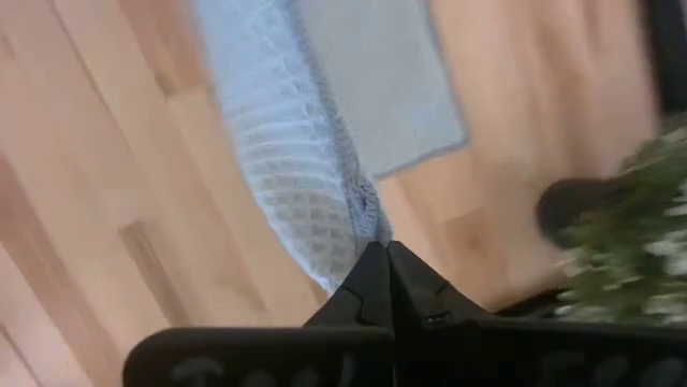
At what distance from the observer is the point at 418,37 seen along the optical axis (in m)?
0.29

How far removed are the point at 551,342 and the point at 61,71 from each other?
1.176 feet

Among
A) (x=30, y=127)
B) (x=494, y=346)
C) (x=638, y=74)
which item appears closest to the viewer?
(x=494, y=346)

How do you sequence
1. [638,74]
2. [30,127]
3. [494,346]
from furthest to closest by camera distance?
[638,74], [30,127], [494,346]

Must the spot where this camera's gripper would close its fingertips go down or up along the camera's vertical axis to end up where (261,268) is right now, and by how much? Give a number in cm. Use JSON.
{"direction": "down", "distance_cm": 4.6}

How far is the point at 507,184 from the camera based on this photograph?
31.7cm

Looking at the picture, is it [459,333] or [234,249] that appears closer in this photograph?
[459,333]

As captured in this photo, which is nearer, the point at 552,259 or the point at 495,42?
the point at 495,42

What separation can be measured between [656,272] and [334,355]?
0.681 ft

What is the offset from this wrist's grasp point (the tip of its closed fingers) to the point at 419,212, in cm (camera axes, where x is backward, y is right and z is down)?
(-20.6, 5.6, -0.3)

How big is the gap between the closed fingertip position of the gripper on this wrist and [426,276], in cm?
3.1

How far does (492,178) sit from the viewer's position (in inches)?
12.42

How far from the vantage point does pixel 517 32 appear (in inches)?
11.58

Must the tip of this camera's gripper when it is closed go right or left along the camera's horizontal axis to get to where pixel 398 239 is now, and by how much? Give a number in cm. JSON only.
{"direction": "right", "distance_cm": 3.8}

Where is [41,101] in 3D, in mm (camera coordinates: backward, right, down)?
(-275, -242, -75)

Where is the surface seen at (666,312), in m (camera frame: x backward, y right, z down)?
(-0.166, 0.154, 0.056)

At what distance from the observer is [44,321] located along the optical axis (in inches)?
12.04

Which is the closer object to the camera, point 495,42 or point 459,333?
point 459,333

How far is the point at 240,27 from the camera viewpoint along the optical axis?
0.22m

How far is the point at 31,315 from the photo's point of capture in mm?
304

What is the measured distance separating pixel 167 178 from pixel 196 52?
106mm

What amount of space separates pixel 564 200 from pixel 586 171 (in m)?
0.06

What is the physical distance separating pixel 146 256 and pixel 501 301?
0.33 meters

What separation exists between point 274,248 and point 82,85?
0.20 m

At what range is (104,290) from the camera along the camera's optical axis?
1.000 ft

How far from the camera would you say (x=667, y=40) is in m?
0.30

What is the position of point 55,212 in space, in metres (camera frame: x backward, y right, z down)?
(-0.290, -0.244, 0.014)
